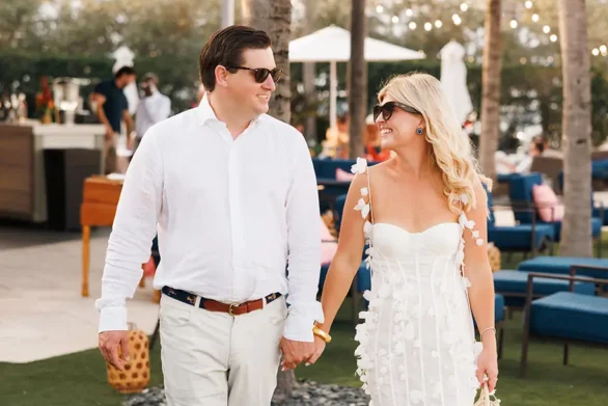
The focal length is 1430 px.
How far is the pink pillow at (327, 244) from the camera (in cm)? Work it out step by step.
Edge pixels: (323, 217), (324, 265)
Physical span ≈ 32.4 cm
Apparent span = √((324 − 323)² + (265 − 217)²) = 48 px
Depth = focal length × physical span / apparent span = 1430 × 32.4 / 48 = 965.2 cm
